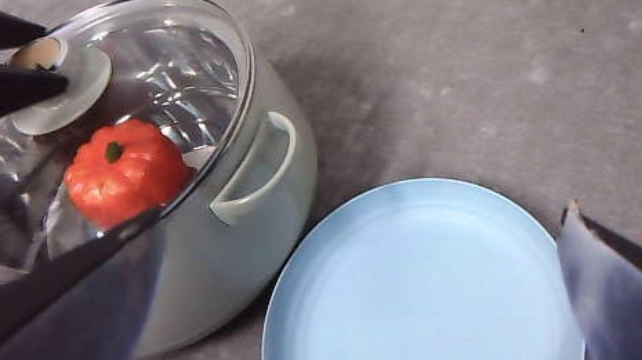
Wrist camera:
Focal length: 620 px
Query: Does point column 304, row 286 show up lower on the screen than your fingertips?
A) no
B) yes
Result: B
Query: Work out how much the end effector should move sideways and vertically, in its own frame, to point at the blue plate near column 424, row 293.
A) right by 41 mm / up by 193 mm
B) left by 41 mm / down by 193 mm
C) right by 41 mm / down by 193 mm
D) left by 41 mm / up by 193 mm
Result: C
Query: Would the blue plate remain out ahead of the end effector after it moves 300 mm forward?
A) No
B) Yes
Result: A
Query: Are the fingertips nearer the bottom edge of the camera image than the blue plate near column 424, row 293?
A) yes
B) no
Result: B
